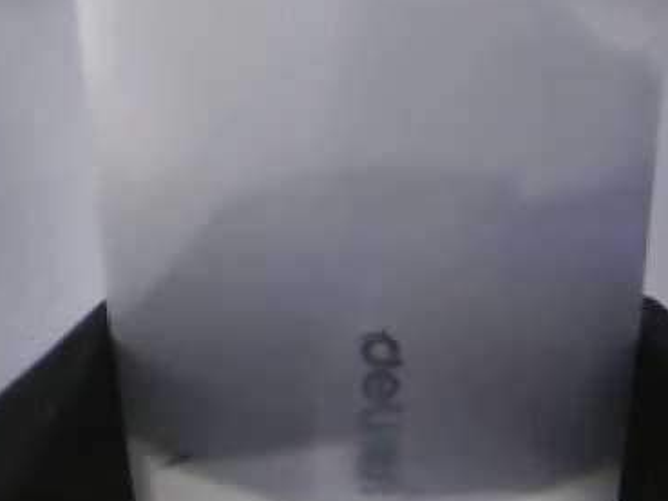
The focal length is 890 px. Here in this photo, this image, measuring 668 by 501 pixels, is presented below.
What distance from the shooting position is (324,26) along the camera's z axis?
0.090 meters

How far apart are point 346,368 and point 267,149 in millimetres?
28

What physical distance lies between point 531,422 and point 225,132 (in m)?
0.050

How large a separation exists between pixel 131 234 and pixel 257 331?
1.8 cm

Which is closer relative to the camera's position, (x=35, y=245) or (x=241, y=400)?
(x=241, y=400)

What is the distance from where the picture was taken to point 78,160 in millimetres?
288

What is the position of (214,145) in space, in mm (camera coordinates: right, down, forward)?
(-13, -11, 95)

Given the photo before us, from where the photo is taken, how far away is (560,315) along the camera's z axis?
0.335 ft

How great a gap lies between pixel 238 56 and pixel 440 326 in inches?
1.49

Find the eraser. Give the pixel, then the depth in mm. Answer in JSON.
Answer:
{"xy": [364, 160], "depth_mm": 95}

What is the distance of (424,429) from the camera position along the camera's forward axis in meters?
0.108

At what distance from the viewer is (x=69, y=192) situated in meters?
0.288

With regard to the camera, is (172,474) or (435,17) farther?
(172,474)

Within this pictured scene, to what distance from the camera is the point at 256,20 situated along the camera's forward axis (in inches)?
3.55

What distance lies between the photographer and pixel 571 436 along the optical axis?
0.357 ft

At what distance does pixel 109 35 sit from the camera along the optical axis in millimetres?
92

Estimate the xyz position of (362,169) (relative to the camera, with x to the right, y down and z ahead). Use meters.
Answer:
(0.003, -0.009, 0.095)
